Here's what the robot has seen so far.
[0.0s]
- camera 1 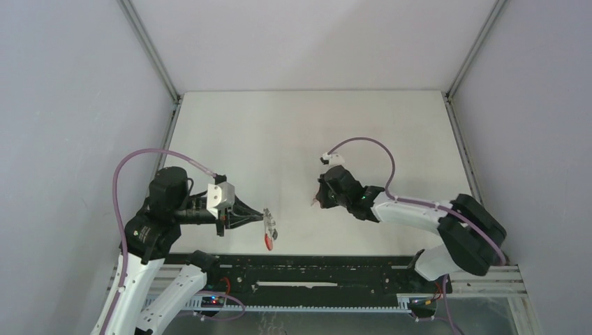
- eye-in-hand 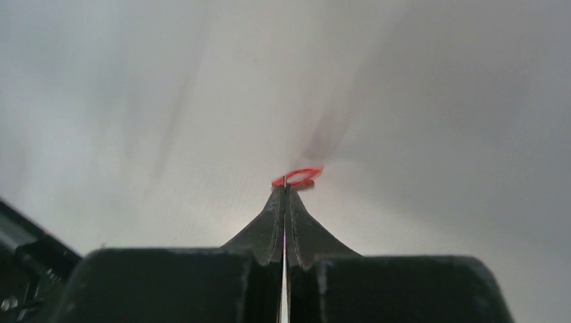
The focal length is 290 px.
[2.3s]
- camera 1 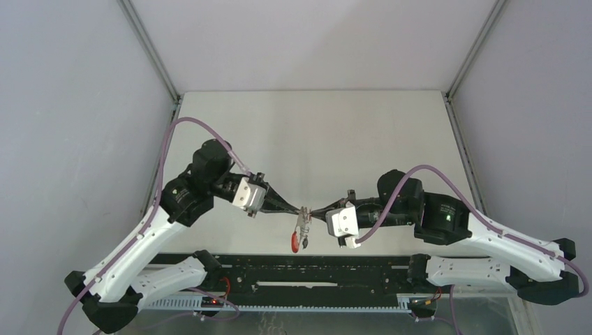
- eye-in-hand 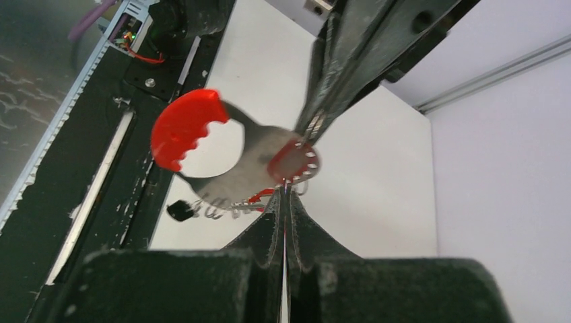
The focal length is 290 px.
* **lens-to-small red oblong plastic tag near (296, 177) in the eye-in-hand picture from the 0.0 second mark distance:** 210 millimeters.
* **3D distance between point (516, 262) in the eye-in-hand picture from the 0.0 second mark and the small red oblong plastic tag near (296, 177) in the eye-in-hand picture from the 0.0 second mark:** 145 millimeters.
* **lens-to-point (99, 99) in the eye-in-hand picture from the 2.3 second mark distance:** 401 millimeters.
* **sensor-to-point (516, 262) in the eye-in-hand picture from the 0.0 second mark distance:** 172 millimeters.
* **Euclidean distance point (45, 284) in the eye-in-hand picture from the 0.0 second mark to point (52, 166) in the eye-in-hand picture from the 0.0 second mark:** 123 millimeters.
